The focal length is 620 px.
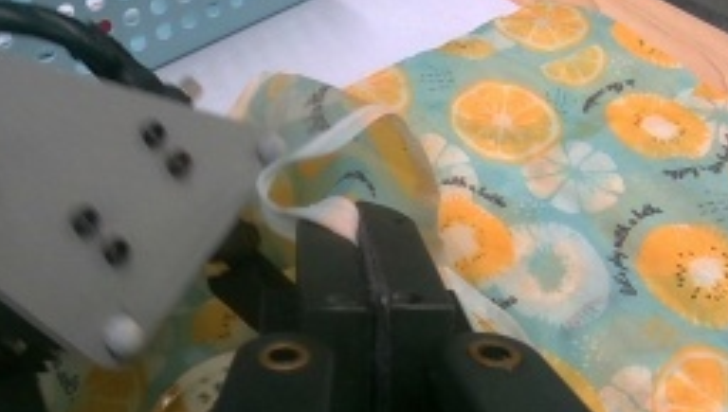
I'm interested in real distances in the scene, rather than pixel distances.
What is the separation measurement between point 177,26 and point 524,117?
0.179 m

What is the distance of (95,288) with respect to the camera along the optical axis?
0.094 m

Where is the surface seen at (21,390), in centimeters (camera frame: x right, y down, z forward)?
(-7.9, 4.2, 13.2)

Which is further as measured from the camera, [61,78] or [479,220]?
[479,220]

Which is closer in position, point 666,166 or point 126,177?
point 126,177

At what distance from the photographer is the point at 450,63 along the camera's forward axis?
1.061ft

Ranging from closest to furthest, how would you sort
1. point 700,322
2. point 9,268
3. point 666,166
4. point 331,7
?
point 9,268 → point 700,322 → point 666,166 → point 331,7

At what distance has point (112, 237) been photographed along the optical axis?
97 mm

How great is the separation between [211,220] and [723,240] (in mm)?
227

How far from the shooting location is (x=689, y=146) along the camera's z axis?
0.295 metres

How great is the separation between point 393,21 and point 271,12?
0.229 feet

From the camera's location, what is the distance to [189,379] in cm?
19.9

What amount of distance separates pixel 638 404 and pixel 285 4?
0.872ft

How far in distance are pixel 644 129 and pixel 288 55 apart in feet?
0.588

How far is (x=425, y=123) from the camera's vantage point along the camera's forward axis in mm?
298

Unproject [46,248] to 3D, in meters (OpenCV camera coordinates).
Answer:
(-0.048, 0.006, 0.088)

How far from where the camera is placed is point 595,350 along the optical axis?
234 mm

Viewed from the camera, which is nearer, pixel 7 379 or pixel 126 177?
pixel 126 177

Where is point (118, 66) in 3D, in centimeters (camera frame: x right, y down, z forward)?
(-5.2, -3.0, 12.6)

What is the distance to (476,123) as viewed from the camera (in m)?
0.301

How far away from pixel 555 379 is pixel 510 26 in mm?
299

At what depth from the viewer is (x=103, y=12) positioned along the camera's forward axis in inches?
10.88

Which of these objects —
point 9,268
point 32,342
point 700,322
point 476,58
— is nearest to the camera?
point 9,268
